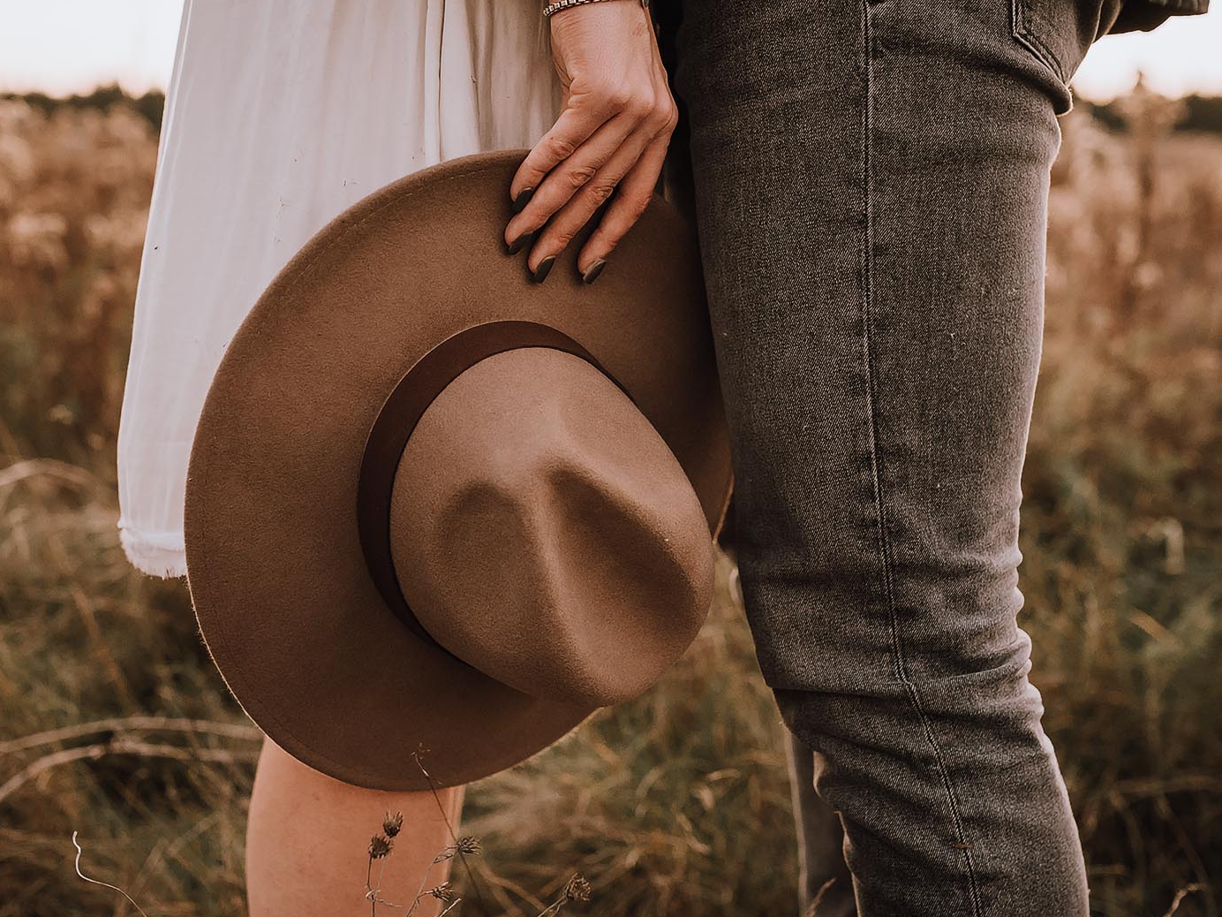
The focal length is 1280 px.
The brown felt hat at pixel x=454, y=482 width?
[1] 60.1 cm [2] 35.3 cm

[2]

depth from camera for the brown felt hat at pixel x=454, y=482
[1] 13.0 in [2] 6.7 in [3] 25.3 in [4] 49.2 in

[3]

